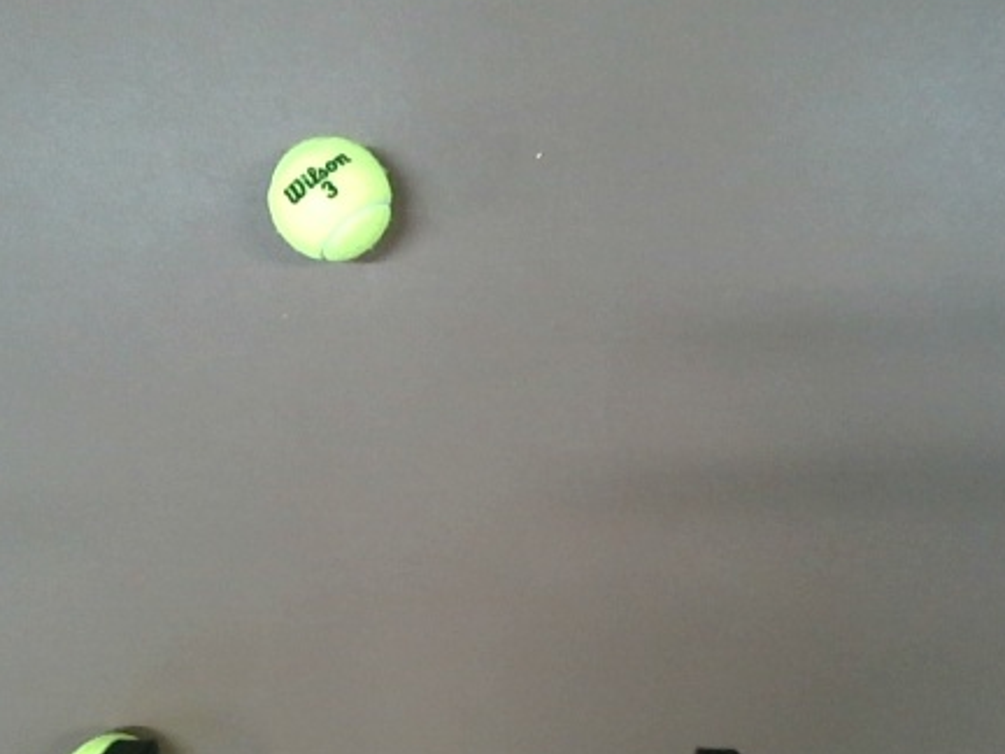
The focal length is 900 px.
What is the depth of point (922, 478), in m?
0.575
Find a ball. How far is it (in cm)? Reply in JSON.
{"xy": [329, 196], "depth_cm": 48.5}
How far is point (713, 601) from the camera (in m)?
0.598
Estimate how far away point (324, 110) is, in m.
0.532
